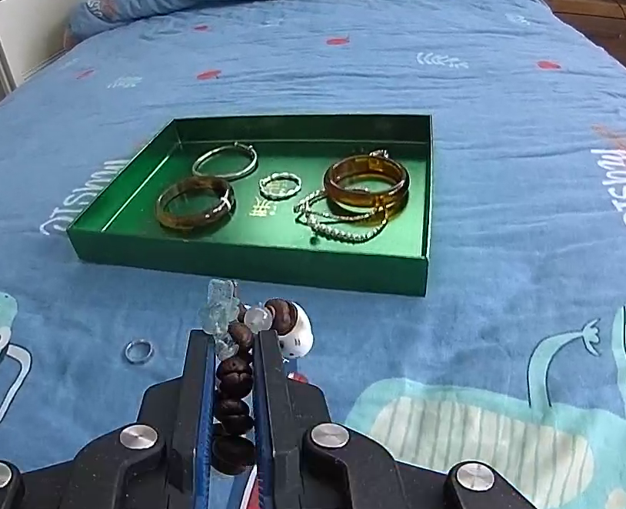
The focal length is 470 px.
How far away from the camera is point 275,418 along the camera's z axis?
84mm

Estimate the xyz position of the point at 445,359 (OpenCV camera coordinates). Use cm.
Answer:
(8.4, 6.6, 28.5)

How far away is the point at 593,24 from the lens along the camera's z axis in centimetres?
126.5

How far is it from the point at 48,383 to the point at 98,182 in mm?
276

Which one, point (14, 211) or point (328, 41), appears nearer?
point (14, 211)

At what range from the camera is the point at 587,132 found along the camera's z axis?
0.473 metres

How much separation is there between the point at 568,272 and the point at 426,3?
945 mm

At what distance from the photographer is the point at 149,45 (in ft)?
3.407

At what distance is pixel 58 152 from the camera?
1.960 ft

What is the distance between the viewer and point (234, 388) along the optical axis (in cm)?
11.5

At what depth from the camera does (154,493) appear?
6.7 cm

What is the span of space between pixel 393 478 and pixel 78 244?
386 mm

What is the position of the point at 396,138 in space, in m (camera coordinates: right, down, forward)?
(0.090, -0.119, 0.485)

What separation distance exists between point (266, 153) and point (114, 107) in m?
0.360

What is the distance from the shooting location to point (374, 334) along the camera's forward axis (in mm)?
306

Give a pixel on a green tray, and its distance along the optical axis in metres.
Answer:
[406, 282], 0.321 metres

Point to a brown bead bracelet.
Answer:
(234, 386)

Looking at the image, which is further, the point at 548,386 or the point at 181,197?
the point at 181,197

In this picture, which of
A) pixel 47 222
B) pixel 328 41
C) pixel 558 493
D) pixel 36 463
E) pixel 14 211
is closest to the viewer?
pixel 558 493
